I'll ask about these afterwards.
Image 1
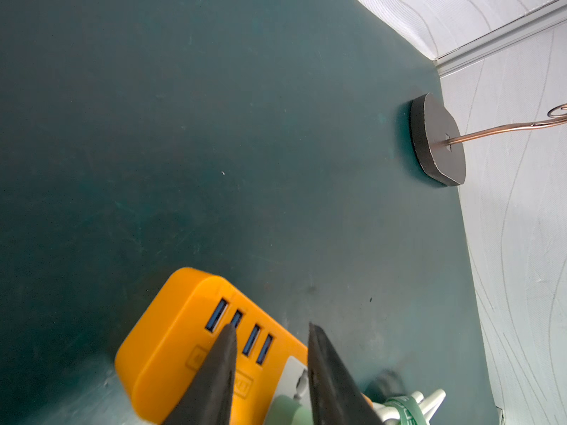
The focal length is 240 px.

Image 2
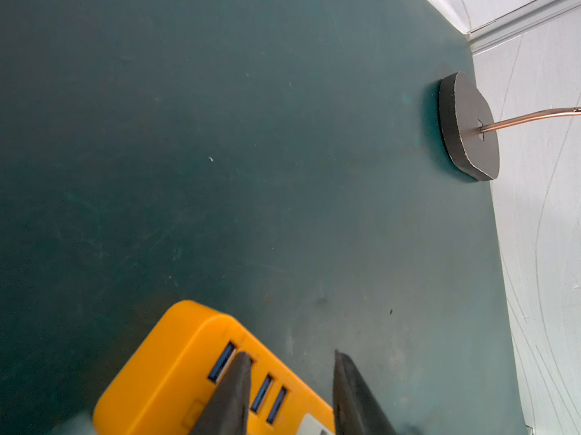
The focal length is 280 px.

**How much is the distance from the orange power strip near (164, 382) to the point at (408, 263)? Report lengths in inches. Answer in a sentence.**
Taking depth into account, the orange power strip near (164, 382) and the point at (408, 263) are 8.5 inches apart.

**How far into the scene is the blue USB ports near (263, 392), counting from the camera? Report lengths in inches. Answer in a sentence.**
The blue USB ports near (263, 392) lies at roughly 3.6 inches from the camera.

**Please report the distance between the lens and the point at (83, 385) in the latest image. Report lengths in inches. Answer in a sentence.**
The image puts the point at (83, 385) in the latest image at a depth of 3.5 inches.

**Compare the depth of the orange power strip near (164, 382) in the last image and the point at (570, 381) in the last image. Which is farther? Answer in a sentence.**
Of the orange power strip near (164, 382) in the last image and the point at (570, 381) in the last image, the camera is farther from the point at (570, 381) in the last image.

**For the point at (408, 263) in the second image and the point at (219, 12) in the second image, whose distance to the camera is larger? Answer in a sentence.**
Between the point at (219, 12) in the second image and the point at (408, 263) in the second image, the one that lies farther from the camera is the point at (408, 263) in the second image.

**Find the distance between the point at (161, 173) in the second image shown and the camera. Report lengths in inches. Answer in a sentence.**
From where the picture was taken, the point at (161, 173) in the second image shown is about 4.3 inches away.

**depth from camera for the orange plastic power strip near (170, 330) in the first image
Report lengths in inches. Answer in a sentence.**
The camera depth at the orange plastic power strip near (170, 330) in the first image is 3.1 inches.

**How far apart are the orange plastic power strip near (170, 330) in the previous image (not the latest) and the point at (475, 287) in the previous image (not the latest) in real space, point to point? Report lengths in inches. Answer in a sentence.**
The actual distance between the orange plastic power strip near (170, 330) in the previous image (not the latest) and the point at (475, 287) in the previous image (not the latest) is close to 26.3 inches.

